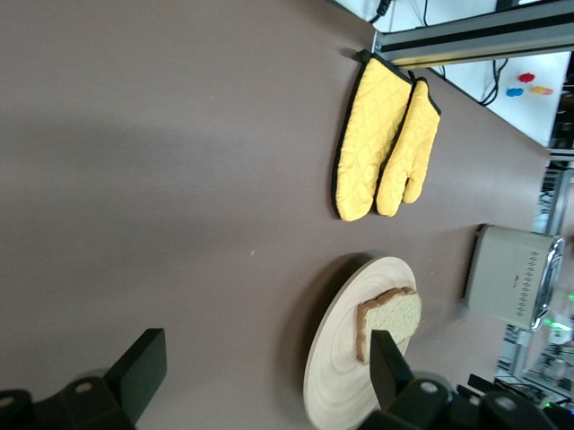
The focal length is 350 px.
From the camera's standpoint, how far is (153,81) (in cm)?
30.0

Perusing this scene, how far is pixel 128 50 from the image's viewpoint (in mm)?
282

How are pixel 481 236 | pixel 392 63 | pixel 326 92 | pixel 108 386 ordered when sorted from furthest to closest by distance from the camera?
1. pixel 481 236
2. pixel 392 63
3. pixel 326 92
4. pixel 108 386

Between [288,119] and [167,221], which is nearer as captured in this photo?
[167,221]

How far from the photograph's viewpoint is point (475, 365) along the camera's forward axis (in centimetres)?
123.8

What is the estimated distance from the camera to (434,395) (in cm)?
10.1

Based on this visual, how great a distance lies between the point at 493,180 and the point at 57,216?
41.21 inches

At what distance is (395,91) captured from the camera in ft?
1.69

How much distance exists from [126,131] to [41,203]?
0.282ft

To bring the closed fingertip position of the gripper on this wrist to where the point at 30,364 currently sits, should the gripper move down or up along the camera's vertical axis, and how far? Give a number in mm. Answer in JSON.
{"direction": "down", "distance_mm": 54}

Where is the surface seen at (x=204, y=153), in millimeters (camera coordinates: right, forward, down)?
(-85, 347, -65)

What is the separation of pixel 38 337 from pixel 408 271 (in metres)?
0.54

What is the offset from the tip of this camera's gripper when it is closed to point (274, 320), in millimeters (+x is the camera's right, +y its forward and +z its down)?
(-10, 301, 74)

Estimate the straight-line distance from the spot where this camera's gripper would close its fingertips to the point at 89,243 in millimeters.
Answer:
206

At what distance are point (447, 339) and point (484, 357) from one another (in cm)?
49.9

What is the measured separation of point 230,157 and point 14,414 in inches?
11.80

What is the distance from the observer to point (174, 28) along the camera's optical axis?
30.3 cm

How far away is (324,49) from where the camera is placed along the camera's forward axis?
1.415ft

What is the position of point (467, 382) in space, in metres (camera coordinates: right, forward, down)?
(0.627, 1.214, 0.576)

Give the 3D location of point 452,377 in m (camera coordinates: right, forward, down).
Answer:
(0.508, 1.076, 0.496)

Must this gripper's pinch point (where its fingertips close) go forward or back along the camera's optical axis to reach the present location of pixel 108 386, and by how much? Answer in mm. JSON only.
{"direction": "back", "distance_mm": 56}

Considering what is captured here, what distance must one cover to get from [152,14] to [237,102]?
107 mm

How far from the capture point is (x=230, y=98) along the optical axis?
354 millimetres

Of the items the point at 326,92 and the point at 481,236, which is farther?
the point at 481,236

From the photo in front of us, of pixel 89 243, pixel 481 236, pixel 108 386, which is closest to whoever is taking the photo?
pixel 108 386

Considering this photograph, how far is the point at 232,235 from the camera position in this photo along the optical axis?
1.282 ft
